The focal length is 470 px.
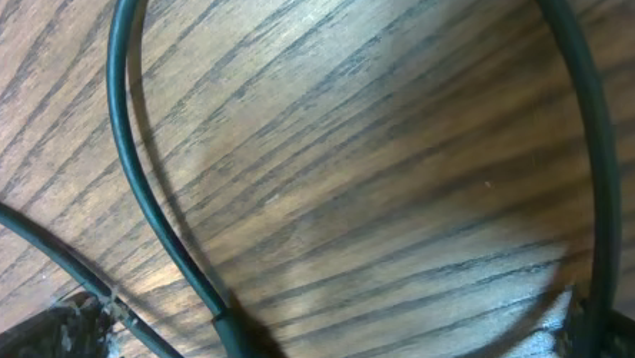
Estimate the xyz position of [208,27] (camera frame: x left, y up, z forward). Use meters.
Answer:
(0.024, 0.033, 0.101)

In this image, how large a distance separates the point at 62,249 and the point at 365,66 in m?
0.110

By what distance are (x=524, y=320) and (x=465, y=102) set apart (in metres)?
0.049

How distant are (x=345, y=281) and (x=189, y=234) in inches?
1.69

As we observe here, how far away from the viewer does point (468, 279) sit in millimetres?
100

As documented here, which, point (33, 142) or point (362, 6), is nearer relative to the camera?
point (362, 6)

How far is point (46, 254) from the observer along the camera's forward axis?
146mm

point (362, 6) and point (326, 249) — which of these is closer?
point (362, 6)

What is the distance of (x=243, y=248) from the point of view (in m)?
0.119

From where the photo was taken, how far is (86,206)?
134 millimetres

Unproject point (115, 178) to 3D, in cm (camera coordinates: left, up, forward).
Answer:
(5.4, 0.0, 12.7)

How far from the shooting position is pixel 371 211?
10.3cm

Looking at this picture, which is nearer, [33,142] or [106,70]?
[106,70]

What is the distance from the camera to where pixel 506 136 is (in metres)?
0.087

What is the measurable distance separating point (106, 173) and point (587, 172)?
0.377 feet

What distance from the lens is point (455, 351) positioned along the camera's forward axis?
0.108 m

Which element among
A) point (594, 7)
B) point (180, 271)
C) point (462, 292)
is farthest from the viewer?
point (180, 271)

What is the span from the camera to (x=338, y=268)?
11.1 centimetres

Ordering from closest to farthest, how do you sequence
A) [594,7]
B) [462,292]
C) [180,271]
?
[594,7], [462,292], [180,271]

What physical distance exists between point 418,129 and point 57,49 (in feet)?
0.303

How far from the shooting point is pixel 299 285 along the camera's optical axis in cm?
11.7

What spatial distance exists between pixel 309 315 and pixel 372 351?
0.018 meters

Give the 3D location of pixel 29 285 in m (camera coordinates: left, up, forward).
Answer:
(0.093, -0.034, 0.156)
